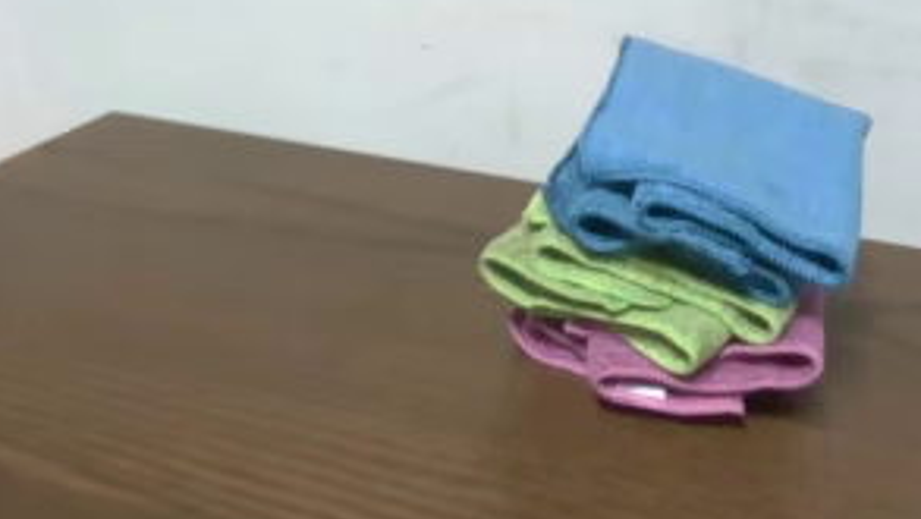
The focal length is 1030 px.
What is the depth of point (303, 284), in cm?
52.8
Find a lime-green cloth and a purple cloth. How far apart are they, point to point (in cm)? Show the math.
Lime-green cloth: at (680, 316), depth ≈ 40.7 cm
Purple cloth: at (777, 366), depth ≈ 42.2 cm
Offset in the image plane ≈ 4.6 cm
Depth offset = 42.2 - 40.7 = 1.5 cm
Straight-line distance = sqrt(offset in the image plane^2 + depth offset^2) = sqrt(4.6^2 + 1.5^2) = 4.8 cm
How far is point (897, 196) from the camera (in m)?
0.624
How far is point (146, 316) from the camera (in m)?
0.492
